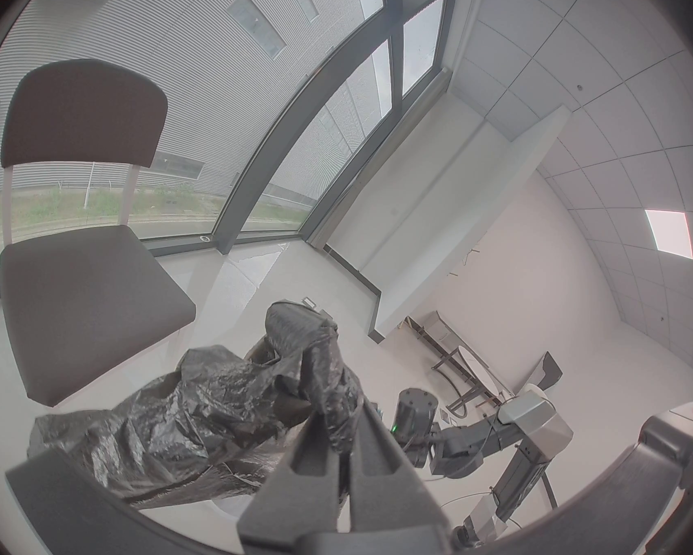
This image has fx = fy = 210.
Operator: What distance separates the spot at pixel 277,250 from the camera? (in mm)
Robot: That's 2012 mm.
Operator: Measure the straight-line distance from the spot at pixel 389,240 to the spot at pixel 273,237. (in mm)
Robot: I'd say 1571 mm.
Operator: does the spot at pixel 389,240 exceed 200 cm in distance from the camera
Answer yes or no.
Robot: Yes.
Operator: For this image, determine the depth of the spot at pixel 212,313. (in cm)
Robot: Approximately 94 cm.
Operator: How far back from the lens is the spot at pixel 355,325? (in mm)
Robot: 1920 mm.
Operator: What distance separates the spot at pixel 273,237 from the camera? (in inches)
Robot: The depth is 82 in.
